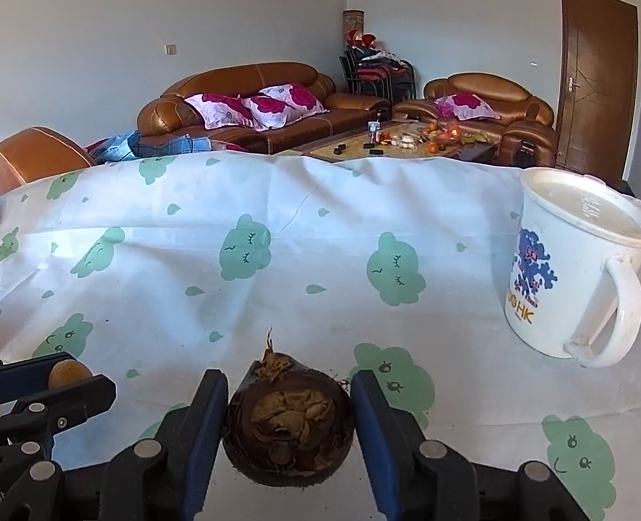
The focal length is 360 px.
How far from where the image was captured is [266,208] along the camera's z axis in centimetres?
30.5

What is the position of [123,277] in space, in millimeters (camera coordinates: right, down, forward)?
(-160, 12, 265)

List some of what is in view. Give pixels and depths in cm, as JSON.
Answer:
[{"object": "yellow fruit", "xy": [67, 373], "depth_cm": 13.4}]

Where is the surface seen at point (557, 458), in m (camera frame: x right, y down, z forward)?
(0.123, 0.095, 0.133)

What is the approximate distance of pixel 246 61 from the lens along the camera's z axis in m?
2.93

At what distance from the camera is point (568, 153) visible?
311.4 centimetres

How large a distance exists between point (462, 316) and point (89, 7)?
2866 mm

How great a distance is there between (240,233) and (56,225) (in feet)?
0.72

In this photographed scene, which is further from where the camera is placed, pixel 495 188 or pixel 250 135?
pixel 250 135

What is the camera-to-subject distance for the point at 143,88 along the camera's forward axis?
2.28m

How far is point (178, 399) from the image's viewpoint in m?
0.17

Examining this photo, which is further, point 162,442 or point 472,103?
point 472,103

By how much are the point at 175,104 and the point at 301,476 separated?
8.520 feet

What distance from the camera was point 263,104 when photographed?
247.5cm

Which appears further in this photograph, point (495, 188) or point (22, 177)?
point (22, 177)

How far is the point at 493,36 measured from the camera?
299.4 centimetres

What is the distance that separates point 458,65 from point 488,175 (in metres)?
3.97

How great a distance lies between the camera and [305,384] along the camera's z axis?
0.355ft
